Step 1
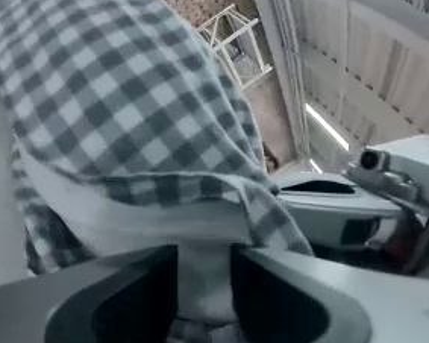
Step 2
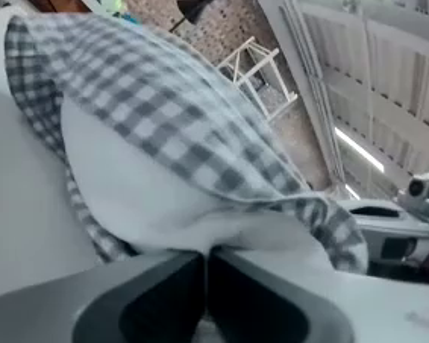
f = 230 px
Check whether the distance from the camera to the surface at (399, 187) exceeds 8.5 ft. yes
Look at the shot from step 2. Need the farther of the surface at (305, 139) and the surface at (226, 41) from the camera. the surface at (305, 139)
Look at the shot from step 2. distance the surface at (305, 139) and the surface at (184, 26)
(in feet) 12.8 ft
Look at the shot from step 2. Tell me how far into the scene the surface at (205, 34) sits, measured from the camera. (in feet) 9.0 ft
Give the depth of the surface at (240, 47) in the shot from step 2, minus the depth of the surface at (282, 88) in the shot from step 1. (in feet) -5.7 ft
